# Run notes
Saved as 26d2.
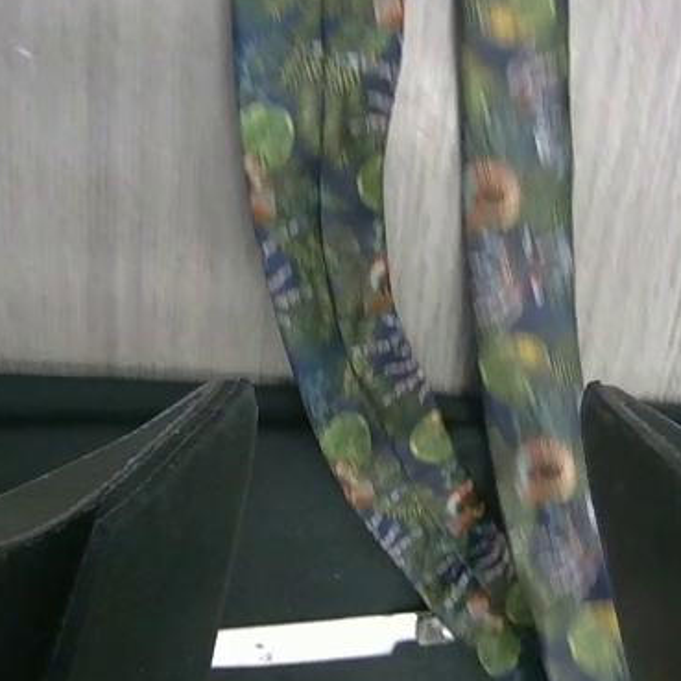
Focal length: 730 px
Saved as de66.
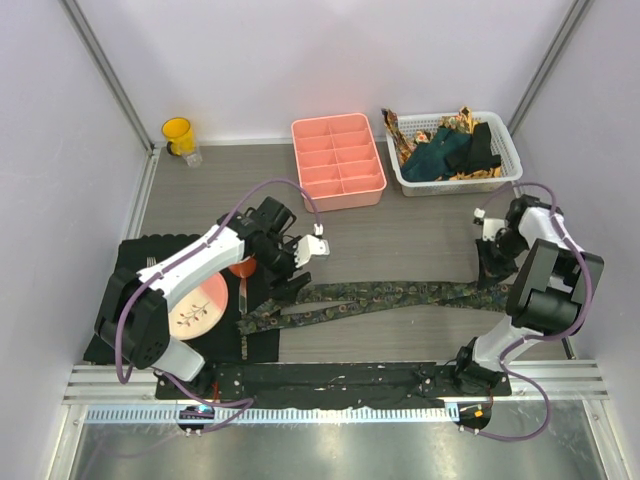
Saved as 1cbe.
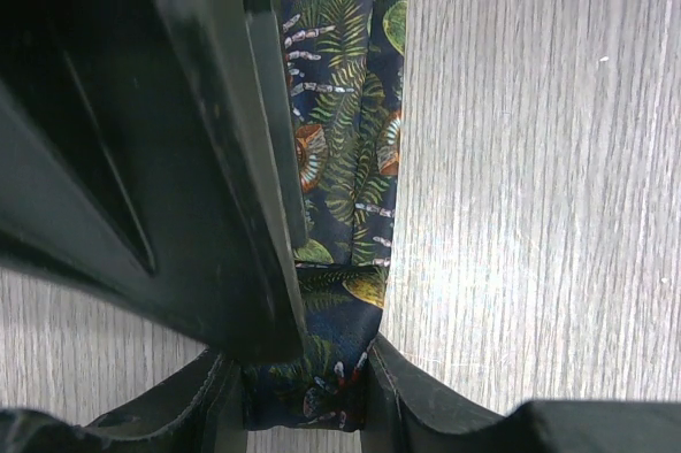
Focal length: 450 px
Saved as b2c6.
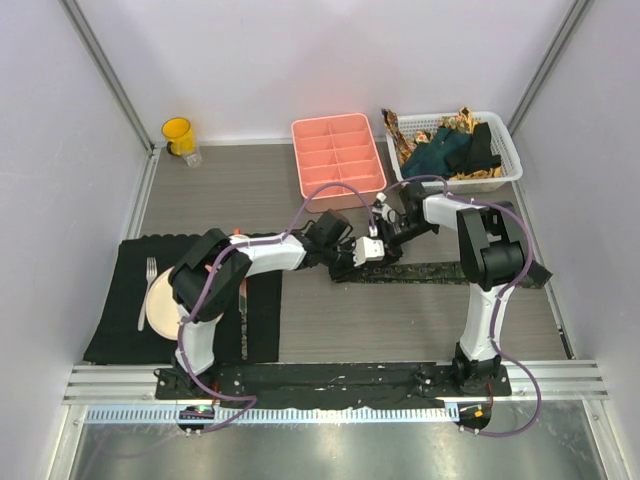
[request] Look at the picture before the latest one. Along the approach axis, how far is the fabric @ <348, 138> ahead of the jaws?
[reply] 3.0 cm
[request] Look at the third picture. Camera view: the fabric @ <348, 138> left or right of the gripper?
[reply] right
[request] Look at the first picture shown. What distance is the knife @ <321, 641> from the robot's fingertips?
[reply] 15.4 cm
